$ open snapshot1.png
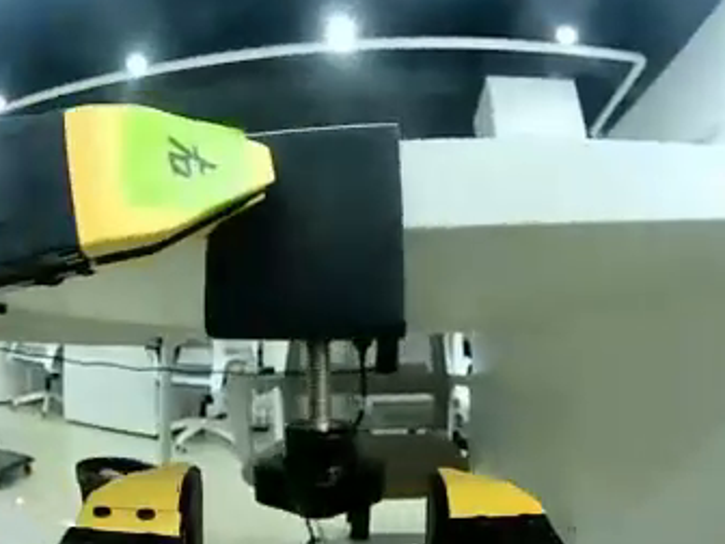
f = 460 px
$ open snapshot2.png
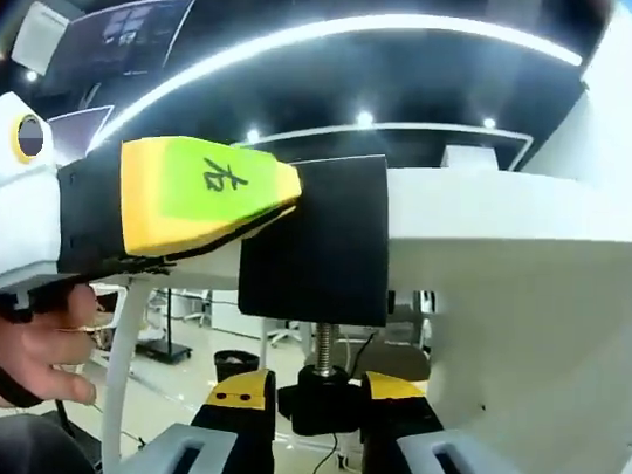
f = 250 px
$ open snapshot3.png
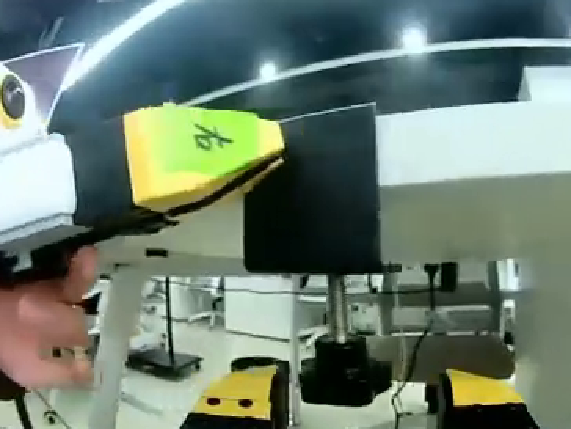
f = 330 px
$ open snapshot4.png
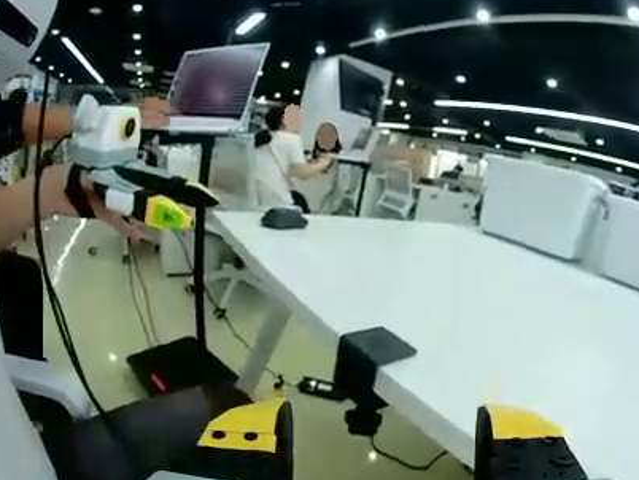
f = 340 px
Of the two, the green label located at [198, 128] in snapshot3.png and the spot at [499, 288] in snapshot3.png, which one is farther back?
The spot at [499, 288] in snapshot3.png.
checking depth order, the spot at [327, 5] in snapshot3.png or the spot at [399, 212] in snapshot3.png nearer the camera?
The spot at [399, 212] in snapshot3.png.
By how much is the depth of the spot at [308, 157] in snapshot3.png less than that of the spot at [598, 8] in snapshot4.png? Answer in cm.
152.5 centimetres.
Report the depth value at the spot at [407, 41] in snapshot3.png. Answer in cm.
285.8 centimetres.
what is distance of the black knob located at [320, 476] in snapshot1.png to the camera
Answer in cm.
9.5 centimetres.
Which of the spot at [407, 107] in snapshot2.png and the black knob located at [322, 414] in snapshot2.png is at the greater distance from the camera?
The spot at [407, 107] in snapshot2.png.
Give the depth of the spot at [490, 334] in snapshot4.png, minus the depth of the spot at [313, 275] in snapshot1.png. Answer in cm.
21.9 centimetres.
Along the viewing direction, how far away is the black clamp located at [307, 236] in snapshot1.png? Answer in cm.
11.0 centimetres.
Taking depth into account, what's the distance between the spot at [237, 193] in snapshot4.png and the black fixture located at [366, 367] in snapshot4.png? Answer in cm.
137.8 centimetres.
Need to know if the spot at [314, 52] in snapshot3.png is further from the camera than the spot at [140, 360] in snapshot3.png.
Yes.
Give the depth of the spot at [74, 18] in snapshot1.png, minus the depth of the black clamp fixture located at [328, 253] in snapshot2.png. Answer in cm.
231.6 centimetres.
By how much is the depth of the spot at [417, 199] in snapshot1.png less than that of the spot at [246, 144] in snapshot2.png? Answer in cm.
338.6 centimetres.
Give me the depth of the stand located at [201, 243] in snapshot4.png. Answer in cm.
102.8 centimetres.
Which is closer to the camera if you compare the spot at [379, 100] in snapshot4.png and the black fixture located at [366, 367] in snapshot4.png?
The black fixture located at [366, 367] in snapshot4.png.
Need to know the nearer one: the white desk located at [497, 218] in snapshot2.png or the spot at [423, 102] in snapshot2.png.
The white desk located at [497, 218] in snapshot2.png.
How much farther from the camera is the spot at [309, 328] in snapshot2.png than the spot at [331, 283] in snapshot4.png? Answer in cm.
46.9 centimetres.
